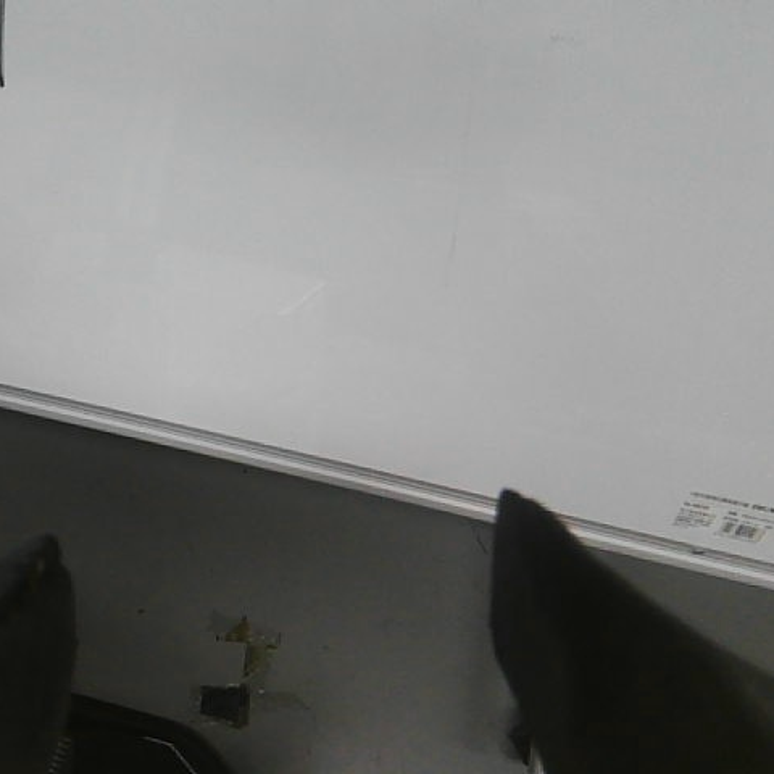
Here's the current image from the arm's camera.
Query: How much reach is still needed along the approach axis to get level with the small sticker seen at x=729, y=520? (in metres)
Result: Around 0.277 m forward.
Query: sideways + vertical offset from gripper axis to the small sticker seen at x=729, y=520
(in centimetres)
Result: The gripper should go 23.9 cm right and 15.5 cm down.
